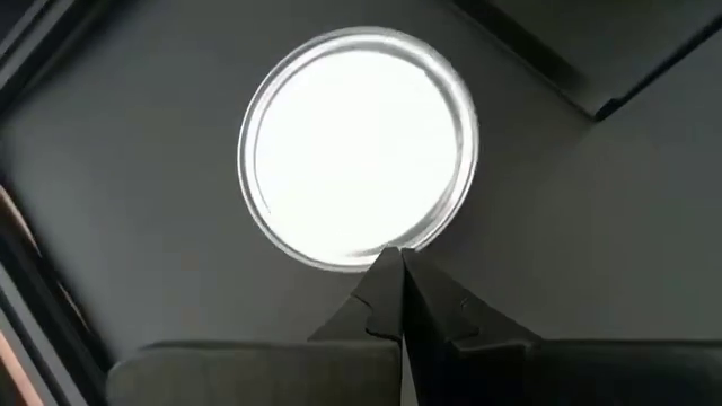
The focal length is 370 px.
If I'm looking through this camera, how far away is the spot at (555, 141)? No need to be exact.
14 cm
Check whether the silvery-lidded tin located at (359, 148) lies at a greater depth than the spot at (392, 384). Write 1 for yes and 0 for no.
1
30 cm: is the spot at (219, 315) farther than that from the camera? Write 1 for yes and 0 for no.
0
Range to the spot at (216, 164)? No need to be exact.
17 cm
Is the spot at (494, 258) farther from the camera than the spot at (76, 21)? Write 1 for yes and 0 for no.
0
what's the real distance the spot at (592, 203) to the silvery-lidded tin located at (359, 148)
No need to be exact.
9 cm
